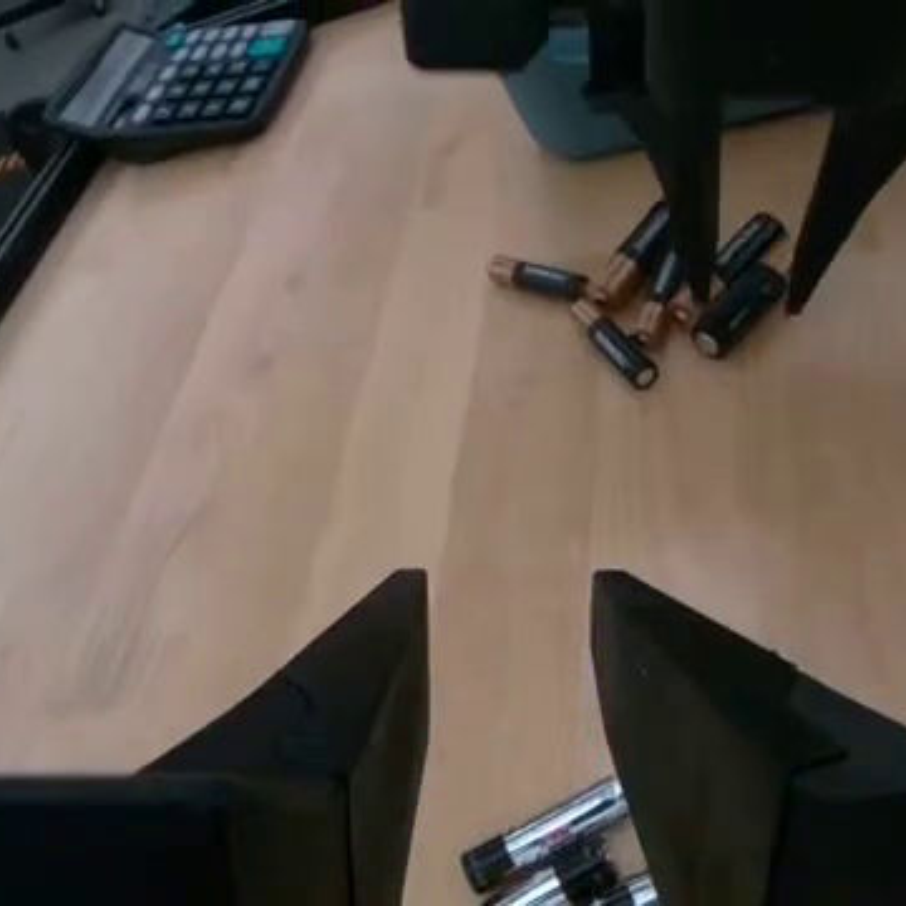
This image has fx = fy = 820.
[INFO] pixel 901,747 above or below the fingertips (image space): below
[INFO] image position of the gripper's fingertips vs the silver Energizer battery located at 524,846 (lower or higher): higher
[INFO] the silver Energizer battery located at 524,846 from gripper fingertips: 110 millimeters
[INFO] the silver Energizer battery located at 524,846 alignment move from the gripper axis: right 6 millimeters / down 96 millimeters
